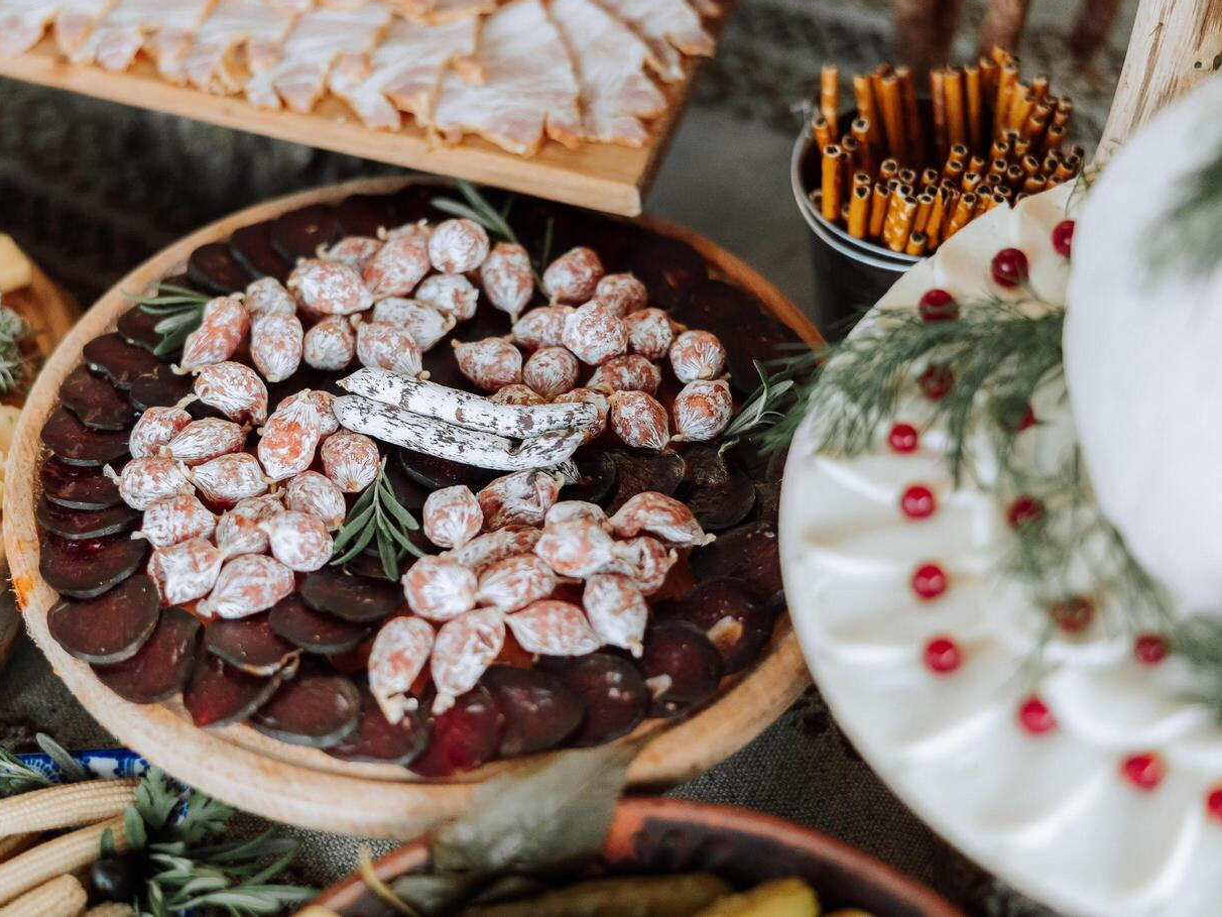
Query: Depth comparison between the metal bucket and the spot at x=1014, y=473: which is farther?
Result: metal bucket
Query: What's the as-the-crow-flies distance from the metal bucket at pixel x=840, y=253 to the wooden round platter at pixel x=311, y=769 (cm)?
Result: 41.4
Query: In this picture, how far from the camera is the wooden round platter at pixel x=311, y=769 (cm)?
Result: 73.4
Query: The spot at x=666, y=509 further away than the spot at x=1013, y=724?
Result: yes
